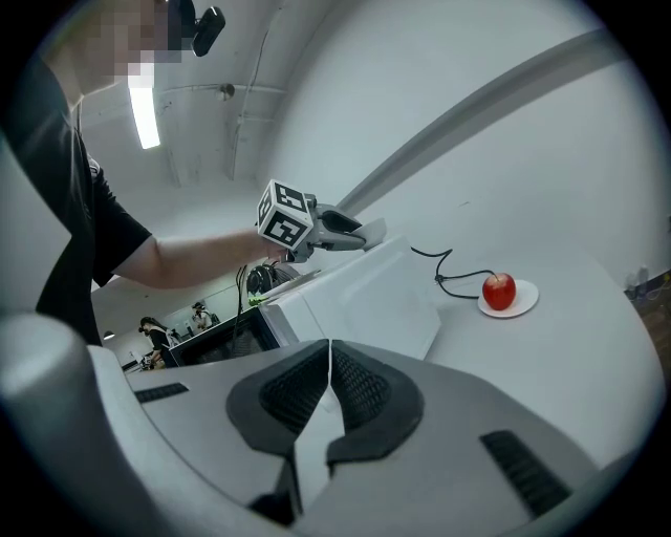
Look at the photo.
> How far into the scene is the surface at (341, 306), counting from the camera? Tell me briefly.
The depth is 196 millimetres.
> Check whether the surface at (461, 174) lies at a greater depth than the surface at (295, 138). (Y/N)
N.
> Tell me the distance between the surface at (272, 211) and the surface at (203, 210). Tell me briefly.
About 2823 millimetres.
